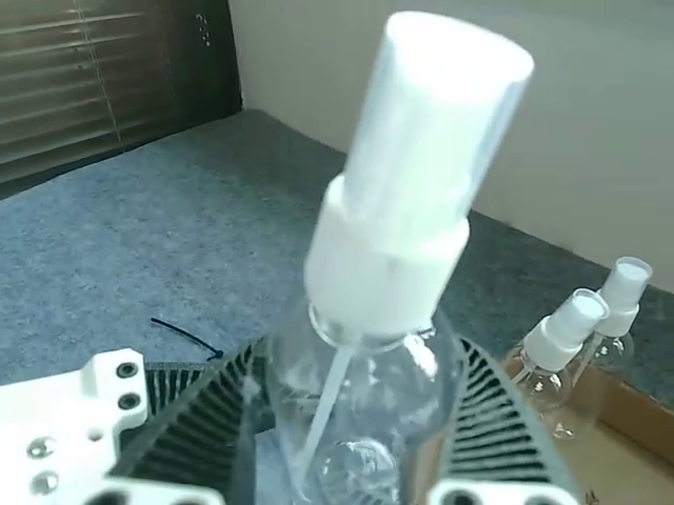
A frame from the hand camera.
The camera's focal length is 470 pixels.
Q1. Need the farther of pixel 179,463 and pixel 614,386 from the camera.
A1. Pixel 614,386, it's more distant.

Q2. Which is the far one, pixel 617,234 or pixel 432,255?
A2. I'd go with pixel 617,234.

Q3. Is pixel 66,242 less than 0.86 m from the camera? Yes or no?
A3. Yes.

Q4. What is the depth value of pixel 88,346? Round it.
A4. That's 0.38 m.

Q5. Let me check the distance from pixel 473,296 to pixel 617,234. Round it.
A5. It's about 0.14 m.

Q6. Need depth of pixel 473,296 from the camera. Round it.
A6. Somewhere near 0.42 m.

